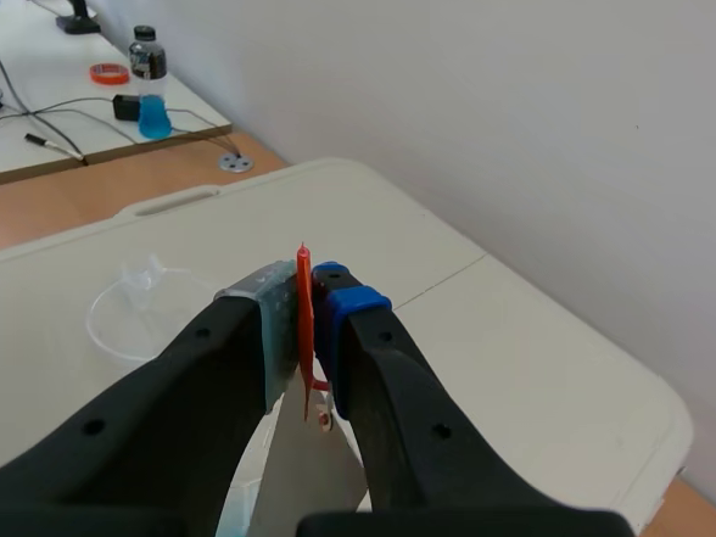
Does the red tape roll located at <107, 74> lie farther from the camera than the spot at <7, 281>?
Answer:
yes
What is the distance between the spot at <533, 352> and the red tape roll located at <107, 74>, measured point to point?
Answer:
1.23 m
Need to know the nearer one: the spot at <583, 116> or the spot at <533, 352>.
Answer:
the spot at <533, 352>
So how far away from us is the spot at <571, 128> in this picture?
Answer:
0.59 m
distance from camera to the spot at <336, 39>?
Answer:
0.82 m
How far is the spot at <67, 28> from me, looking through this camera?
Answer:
1.37 m
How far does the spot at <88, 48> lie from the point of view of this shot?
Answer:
1.31 m
